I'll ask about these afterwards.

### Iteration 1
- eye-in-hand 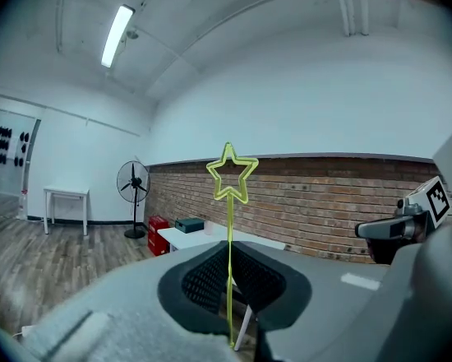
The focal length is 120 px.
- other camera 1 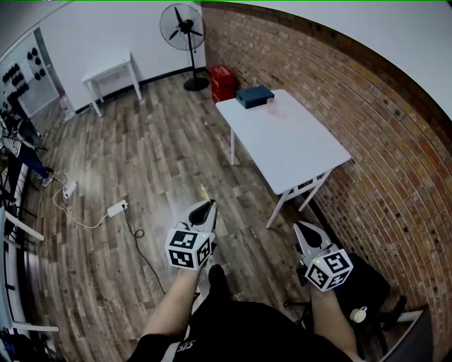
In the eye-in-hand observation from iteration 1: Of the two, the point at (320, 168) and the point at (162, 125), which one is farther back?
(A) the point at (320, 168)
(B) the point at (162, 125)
(B)

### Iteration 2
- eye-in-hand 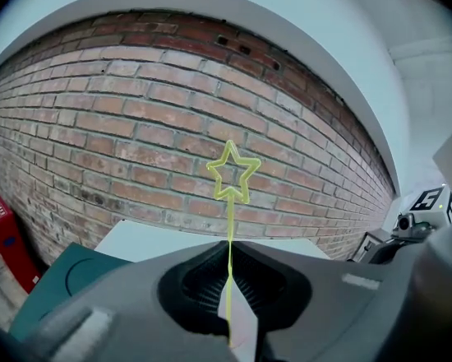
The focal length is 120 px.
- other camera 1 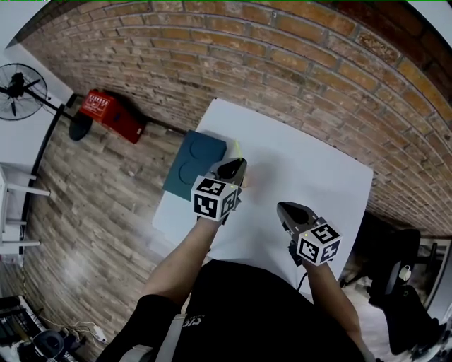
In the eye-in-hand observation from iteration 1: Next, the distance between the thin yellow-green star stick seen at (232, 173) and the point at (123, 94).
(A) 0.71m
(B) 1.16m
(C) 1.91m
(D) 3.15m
(D)
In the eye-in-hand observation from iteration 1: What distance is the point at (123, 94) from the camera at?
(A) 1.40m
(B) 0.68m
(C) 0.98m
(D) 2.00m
(D)
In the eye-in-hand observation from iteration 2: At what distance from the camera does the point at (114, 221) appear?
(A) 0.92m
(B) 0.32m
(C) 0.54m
(B)
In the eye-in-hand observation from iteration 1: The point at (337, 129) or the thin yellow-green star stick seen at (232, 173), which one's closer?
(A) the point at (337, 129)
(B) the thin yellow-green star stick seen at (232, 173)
(A)
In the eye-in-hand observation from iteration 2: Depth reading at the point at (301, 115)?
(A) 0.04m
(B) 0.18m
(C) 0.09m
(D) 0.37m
(D)
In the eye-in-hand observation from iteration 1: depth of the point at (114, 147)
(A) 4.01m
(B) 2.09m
(B)
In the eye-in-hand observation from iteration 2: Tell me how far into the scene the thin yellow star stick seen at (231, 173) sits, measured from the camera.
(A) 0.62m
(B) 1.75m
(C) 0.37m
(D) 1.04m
(C)
